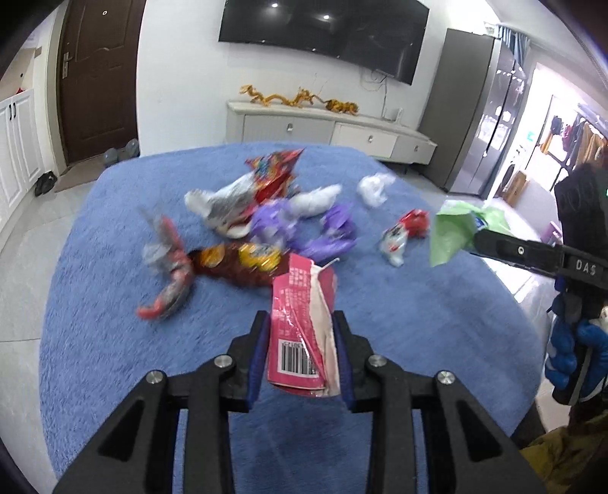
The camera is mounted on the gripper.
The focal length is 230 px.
> What's the camera's distance to the pink wrapper at column 296, row 341? Measure in millimeters. Number only. Answer None if you can't see it.
107
> Check whether the camera can see a white crumpled bag. (Y/N)
Y
> In this picture, how far from the camera is the red snack bag at column 277, row 171? Measure in millimeters. Number only. Answer None if you can't see it.
256
> What is the depth value of the low white cabinet at column 327, row 129? Measure in millimeters. Number only. Answer None if you can't see it.
1321
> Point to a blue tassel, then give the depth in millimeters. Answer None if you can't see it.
None
